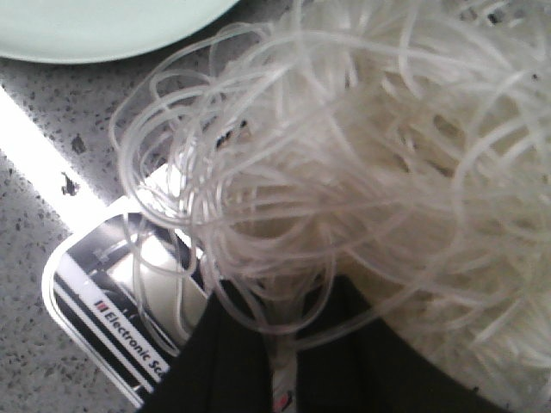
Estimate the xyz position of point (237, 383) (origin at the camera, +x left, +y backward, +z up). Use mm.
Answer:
(6, -73, -32)

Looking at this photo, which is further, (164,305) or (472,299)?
(164,305)

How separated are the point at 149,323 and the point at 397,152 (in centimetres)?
10.7

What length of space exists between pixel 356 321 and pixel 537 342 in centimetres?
8.9

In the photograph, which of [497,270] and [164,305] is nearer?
[497,270]

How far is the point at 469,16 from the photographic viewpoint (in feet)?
0.547

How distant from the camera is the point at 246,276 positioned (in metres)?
0.118

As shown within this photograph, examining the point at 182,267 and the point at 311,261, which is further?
the point at 182,267

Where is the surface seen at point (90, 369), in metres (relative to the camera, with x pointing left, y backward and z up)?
(0.075, -0.176, -0.071)

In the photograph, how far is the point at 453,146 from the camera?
138 millimetres

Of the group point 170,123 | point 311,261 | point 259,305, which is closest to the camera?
point 259,305

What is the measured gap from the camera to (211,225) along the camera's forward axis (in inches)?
5.36

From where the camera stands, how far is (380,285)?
0.127m

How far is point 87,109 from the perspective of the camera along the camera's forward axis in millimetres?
173

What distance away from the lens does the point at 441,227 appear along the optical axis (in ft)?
0.430

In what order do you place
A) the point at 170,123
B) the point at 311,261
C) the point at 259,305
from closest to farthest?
the point at 259,305 → the point at 311,261 → the point at 170,123

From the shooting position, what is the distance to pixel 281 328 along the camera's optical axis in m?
0.088

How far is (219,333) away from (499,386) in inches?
4.39

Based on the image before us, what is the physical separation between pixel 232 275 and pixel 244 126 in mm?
50

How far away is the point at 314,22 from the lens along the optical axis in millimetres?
149

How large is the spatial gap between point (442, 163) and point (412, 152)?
0.011 metres

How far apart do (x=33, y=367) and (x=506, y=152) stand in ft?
0.639

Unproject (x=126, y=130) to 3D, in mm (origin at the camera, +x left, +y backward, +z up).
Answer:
(58, -170, 26)
